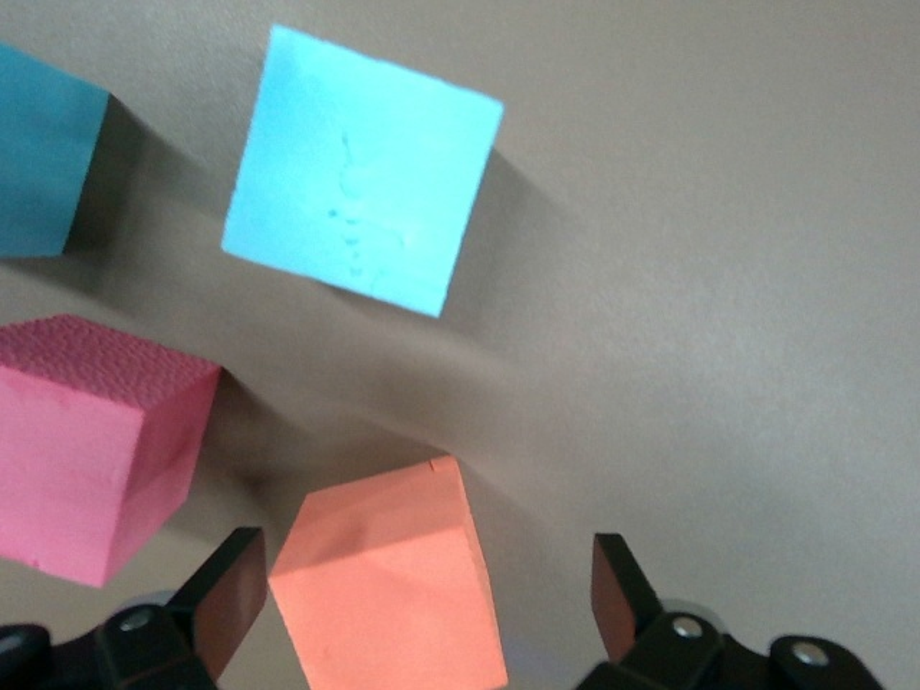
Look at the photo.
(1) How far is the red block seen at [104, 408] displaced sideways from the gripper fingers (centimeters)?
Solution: That's 9.1 centimeters left.
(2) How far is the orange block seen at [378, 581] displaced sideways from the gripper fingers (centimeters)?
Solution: That's 1.6 centimeters left.
